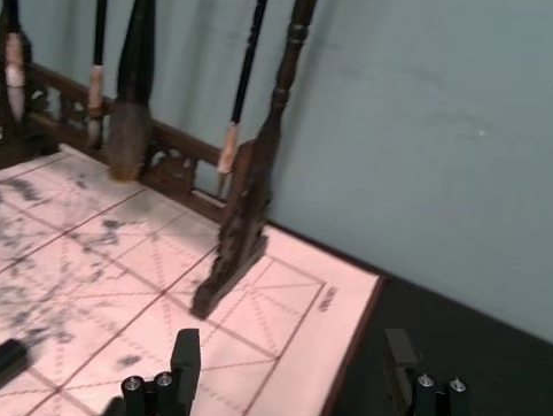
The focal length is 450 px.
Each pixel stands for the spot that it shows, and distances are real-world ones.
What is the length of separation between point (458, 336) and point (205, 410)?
0.739 ft

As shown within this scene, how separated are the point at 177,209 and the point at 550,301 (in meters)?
0.350

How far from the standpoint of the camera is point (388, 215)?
0.427m

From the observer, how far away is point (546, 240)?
38.4 centimetres

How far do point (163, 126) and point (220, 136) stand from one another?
125mm

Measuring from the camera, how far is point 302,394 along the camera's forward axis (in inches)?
11.80

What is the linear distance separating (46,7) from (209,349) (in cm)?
40.3

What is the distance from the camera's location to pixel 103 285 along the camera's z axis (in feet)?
1.093

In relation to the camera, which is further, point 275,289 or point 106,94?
point 106,94

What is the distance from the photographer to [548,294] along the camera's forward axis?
1.315 feet

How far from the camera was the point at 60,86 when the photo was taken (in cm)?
36.9

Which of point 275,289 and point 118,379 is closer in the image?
point 118,379

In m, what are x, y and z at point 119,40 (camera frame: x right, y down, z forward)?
(-0.161, -0.172, 0.458)

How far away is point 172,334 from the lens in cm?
31.3

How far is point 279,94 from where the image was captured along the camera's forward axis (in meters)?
0.286

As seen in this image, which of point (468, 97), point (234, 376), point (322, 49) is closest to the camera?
point (234, 376)

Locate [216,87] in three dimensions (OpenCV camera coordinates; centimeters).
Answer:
(-5.9, -11.8, 44.2)

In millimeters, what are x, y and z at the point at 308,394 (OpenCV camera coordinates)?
(21, 123, 301)

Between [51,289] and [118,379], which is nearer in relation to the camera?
[118,379]

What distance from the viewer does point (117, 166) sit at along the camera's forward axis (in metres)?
0.338

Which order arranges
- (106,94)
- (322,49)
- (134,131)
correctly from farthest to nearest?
(106,94), (322,49), (134,131)

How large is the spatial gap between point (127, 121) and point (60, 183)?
151 millimetres

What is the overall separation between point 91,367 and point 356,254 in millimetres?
266
